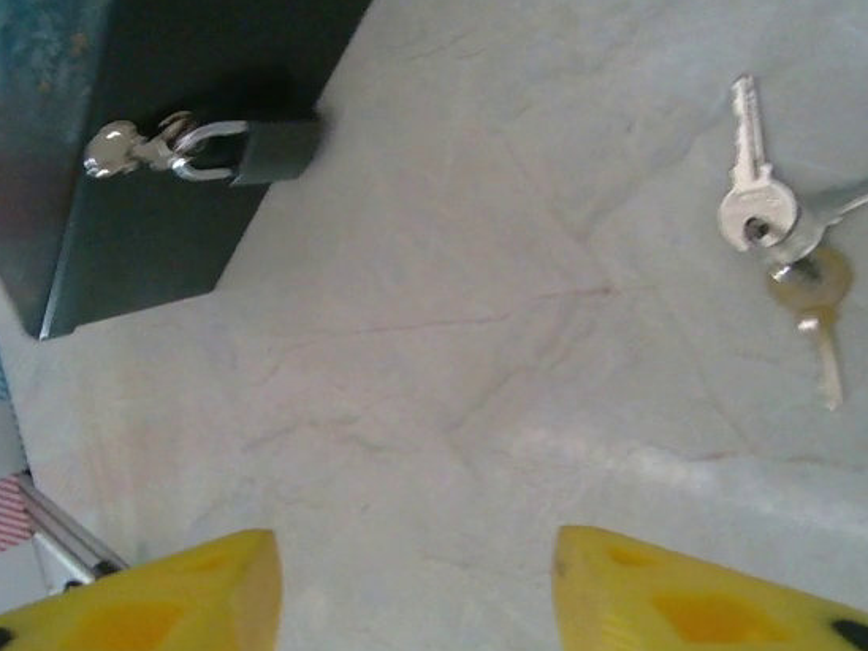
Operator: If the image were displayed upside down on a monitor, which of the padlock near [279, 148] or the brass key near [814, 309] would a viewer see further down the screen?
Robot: the padlock
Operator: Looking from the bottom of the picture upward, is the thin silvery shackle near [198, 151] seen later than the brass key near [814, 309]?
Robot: yes
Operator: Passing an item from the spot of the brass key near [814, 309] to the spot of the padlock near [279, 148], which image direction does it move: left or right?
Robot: left
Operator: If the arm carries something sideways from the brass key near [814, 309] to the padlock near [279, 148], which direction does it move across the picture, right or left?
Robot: left
